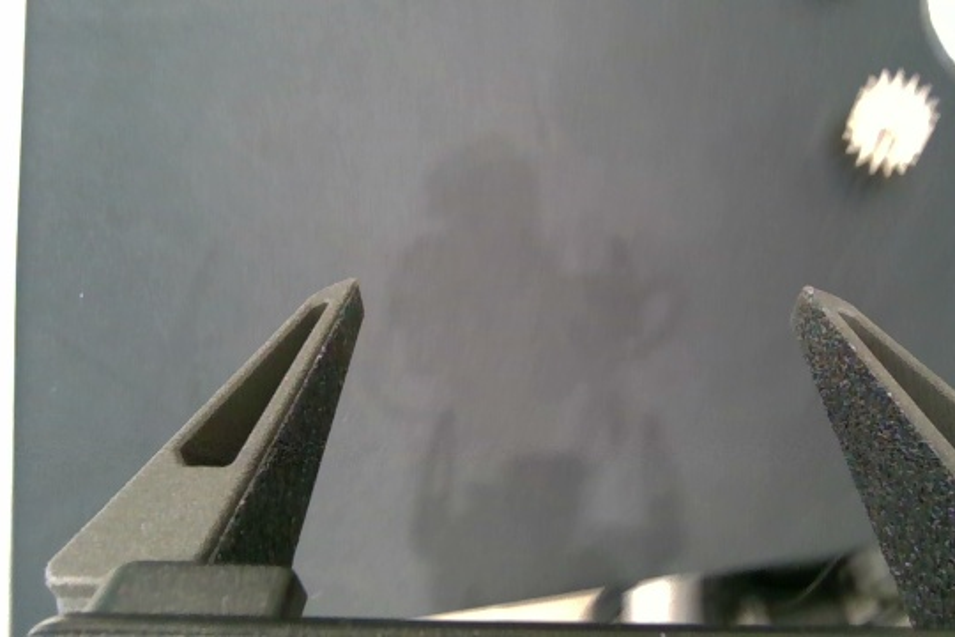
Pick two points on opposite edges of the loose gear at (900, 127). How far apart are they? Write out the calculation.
True span ≈ 4.4 cm
Endpoints: (852, 106), (928, 140)
Apparent span = √((928 − 852)² + (140 − 106)²) = 83 px
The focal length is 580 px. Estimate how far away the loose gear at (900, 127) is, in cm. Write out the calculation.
Distance from the camera = focal length × true span / apparent span = 580 × 4.4 / 83 = 30.7 cm
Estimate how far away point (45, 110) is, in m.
0.319
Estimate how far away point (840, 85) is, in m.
0.335
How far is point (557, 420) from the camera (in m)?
0.294
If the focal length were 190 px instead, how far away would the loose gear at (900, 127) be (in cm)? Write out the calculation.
Distance from the camera = focal length × true span / apparent span = 190 × 4.4 / 83 = 10.1 cm
